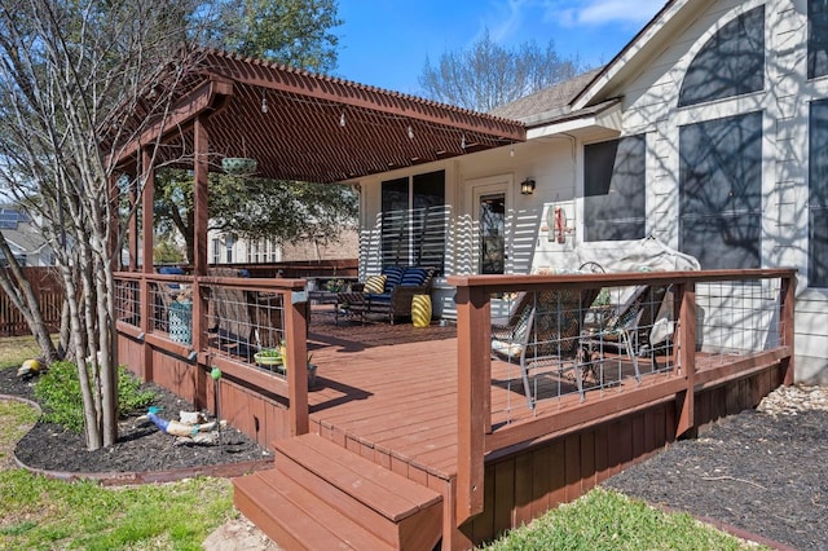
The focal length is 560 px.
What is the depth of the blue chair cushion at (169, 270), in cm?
854.7
